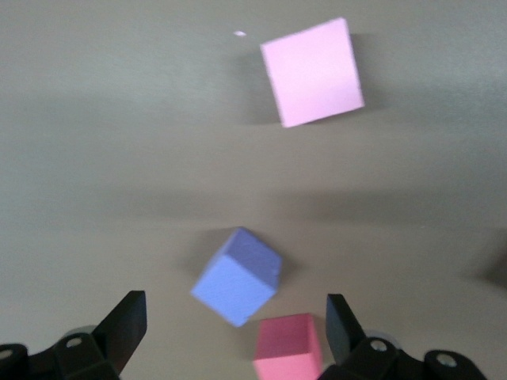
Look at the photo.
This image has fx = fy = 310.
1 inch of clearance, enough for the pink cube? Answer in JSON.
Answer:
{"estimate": false}
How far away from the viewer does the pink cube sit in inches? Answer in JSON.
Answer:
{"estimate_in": 8.6}
